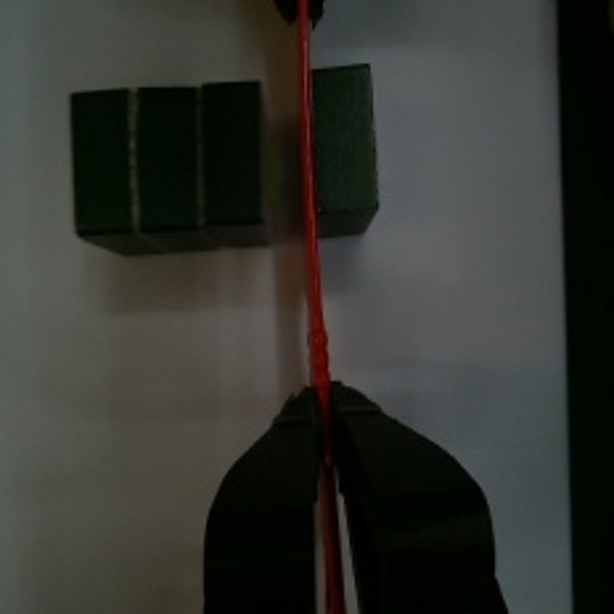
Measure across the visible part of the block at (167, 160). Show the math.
Physical size ≈ 1.5 cm
Edges: (138, 160), (194, 160)
Apparent size = 194 - 138 = 56 px
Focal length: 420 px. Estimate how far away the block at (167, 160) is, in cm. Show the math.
Distance from the camera = focal length * physical size / apparent size = 420 * 1.5 / 56 = 11.2 cm
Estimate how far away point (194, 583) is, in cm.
14.6
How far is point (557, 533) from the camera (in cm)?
14.8
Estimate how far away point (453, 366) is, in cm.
14.6
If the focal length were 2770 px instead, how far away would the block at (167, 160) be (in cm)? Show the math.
Distance from the camera = focal length * physical size / apparent size = 2770 * 1.5 / 56 = 74.2 cm
